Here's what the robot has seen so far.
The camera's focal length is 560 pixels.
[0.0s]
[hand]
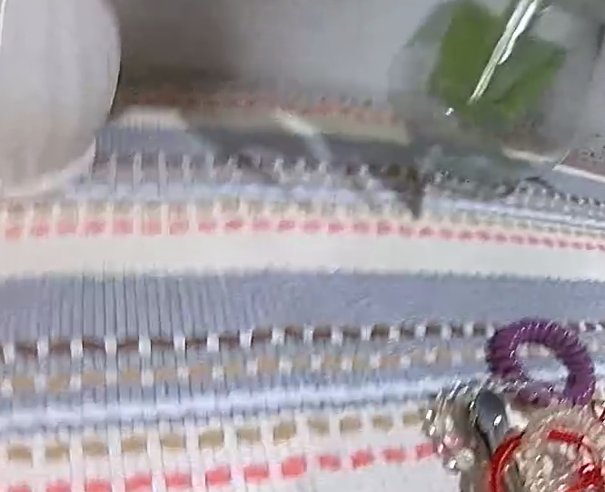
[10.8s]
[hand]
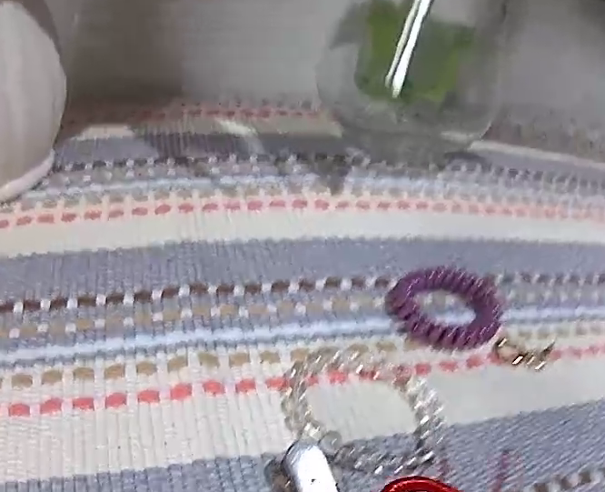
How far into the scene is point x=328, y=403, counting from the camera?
212 mm
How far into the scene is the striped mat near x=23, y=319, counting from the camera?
225 mm
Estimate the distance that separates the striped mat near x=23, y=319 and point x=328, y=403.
139 mm
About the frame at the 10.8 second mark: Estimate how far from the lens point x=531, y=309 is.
280 mm
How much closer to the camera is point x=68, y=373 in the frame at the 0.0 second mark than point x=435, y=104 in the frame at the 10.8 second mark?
187 mm
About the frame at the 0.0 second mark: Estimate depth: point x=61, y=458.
160 mm
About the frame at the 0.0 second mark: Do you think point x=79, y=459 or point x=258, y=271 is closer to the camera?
Point x=79, y=459
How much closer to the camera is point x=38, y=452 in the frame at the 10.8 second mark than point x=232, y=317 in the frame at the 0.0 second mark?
45 mm
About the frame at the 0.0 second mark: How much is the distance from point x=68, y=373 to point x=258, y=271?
94 mm
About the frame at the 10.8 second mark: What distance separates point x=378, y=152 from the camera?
383 mm
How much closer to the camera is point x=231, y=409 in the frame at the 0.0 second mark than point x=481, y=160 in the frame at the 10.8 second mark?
232 mm
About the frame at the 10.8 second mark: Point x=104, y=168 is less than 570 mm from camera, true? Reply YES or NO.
YES
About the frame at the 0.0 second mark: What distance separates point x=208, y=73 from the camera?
374 mm
